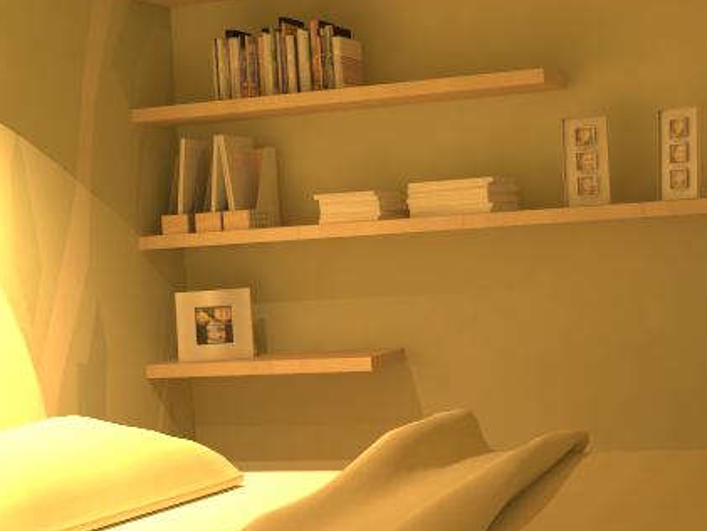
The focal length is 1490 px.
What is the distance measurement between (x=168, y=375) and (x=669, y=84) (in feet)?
5.80

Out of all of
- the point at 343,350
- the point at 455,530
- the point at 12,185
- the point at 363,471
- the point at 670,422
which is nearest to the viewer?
the point at 455,530

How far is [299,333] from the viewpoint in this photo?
483 cm

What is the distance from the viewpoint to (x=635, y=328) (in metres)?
4.43

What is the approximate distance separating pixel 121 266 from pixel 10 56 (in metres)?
0.80

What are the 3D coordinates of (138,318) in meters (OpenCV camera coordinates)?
(-0.67, 0.16, 4.66)

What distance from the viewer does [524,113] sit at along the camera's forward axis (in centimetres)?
452

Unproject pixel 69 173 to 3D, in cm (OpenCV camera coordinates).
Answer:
(-82, -27, 432)

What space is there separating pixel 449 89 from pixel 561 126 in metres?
0.35

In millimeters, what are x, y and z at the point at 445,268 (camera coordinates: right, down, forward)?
(288, 7, 4639)

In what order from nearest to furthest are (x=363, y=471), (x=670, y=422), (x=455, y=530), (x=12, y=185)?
1. (x=455, y=530)
2. (x=363, y=471)
3. (x=12, y=185)
4. (x=670, y=422)

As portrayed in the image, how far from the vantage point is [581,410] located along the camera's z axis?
14.8 feet

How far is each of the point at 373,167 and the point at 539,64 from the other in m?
0.62

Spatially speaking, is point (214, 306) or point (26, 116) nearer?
point (26, 116)

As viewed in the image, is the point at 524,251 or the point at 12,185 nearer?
the point at 12,185

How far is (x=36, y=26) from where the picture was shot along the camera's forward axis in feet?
13.8

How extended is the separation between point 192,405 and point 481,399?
0.99m

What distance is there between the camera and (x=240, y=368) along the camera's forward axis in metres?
4.57

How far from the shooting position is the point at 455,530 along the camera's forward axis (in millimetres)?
2350

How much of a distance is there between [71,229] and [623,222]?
162cm

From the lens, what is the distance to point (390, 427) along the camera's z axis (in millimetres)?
4729

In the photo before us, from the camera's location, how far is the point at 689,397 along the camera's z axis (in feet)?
14.4
